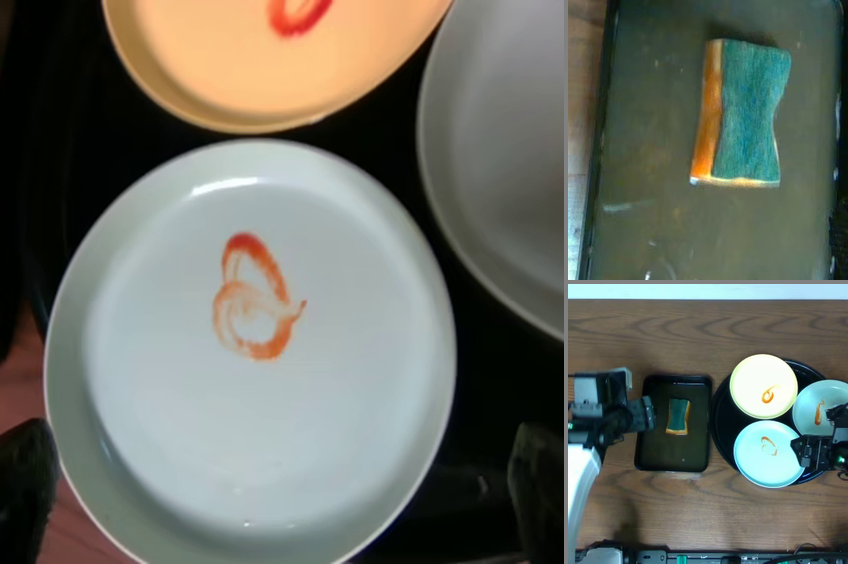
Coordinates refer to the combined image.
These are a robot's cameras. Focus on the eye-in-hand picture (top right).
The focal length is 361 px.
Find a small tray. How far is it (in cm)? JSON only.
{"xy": [614, 111], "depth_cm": 23.0}
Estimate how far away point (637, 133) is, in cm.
23.4
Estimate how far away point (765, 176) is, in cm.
22.9
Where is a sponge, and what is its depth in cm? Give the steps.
Pixel: (746, 114)
Edge pixels: (700, 110), (774, 117)
Size in the image = √((774 - 700)² + (117 - 110)²) = 74 px
Physical size ≈ 4.9 cm
Depth = focal length × physical size / size in the image = 361 × 4.9 / 74 = 23.9 cm
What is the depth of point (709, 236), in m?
0.24
